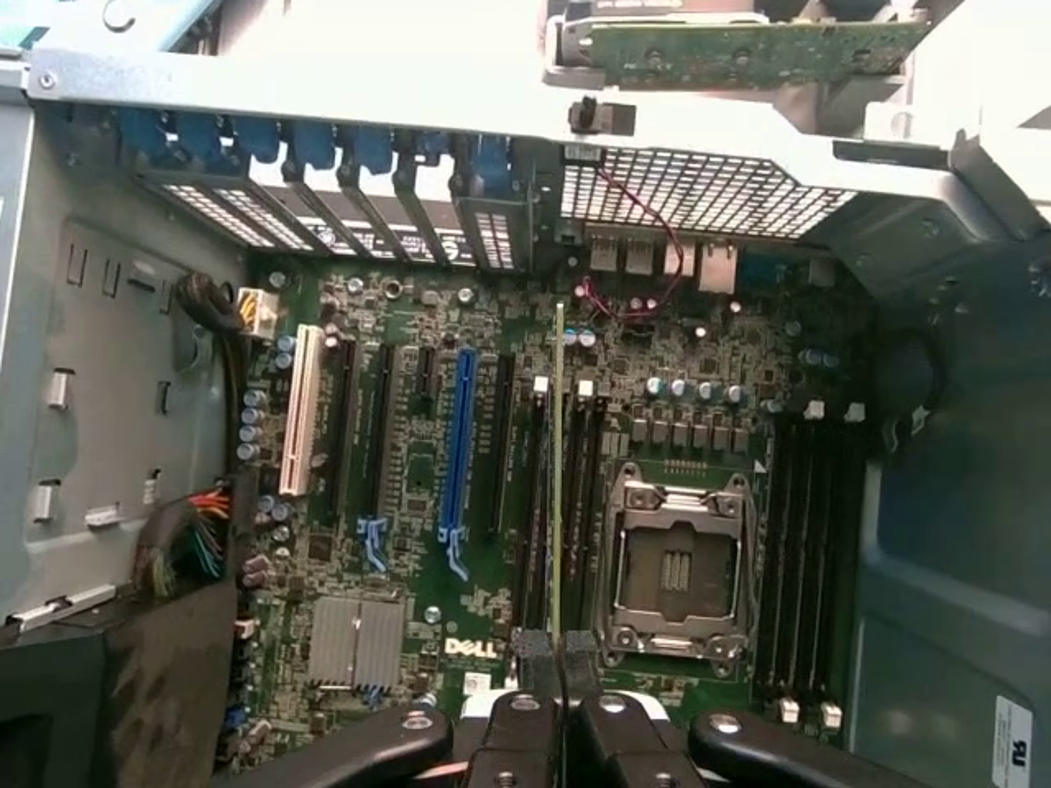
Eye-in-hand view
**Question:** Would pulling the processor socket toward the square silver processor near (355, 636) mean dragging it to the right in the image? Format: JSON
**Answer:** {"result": "no"}

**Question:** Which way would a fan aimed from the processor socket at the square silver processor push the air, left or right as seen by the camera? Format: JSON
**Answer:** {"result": "left"}

